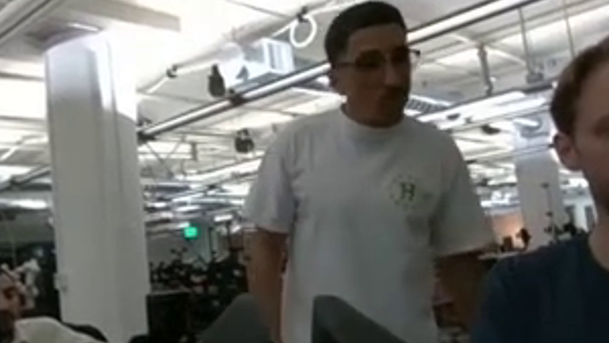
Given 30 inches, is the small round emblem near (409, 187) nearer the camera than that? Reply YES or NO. NO
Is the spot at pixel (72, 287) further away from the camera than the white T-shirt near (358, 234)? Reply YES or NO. YES
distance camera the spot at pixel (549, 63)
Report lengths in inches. The depth is 197.1 inches.
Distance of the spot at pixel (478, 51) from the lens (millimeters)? 5060 millimeters, roughly.
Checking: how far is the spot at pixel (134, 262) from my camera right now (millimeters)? Depth: 3364 millimeters.
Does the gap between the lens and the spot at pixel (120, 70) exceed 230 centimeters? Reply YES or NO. YES
